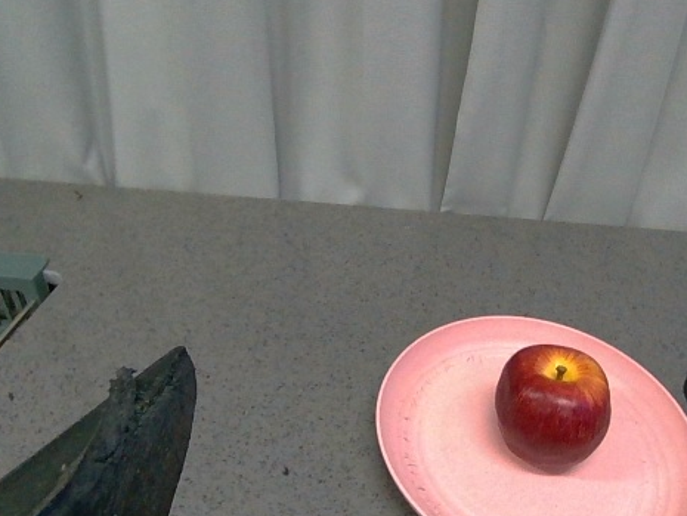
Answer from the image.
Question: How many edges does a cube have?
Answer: A cube has twelve edges.

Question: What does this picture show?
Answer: A red apple sits on a pink plate on a speckled grey surface, with a pale curtain behind and a dark gripper finger at the lower left.

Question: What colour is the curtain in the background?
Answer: Pale grey or off-white

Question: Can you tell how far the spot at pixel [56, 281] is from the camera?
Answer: 0.616 meters.

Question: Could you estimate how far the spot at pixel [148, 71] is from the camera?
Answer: 0.692 meters.

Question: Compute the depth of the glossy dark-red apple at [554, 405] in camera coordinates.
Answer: 0.368 meters.

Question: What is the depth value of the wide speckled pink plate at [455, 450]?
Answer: 0.419 meters.

